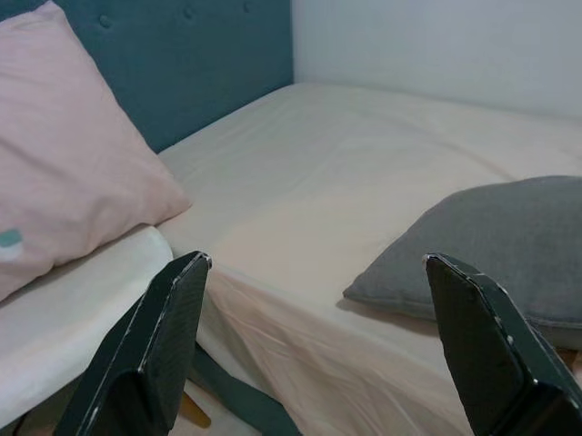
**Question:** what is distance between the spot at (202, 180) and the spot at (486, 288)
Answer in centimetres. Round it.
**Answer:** Looks like 72 centimeters.

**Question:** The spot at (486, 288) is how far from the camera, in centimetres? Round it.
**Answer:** 8 centimeters or so.

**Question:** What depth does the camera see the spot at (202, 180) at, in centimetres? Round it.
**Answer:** Somewhere near 76 centimeters.

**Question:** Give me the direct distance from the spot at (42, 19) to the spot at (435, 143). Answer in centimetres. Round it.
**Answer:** Best guess: 73 centimeters.

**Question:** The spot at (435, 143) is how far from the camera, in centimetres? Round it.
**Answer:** The spot at (435, 143) sits about 79 centimeters away.

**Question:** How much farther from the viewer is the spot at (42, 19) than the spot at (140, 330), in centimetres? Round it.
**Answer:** 49 centimeters.

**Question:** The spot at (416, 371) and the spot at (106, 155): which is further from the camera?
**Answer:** I'd go with the spot at (106, 155).

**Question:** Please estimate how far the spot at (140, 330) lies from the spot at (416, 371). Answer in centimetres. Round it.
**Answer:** Estimated: 36 centimeters.

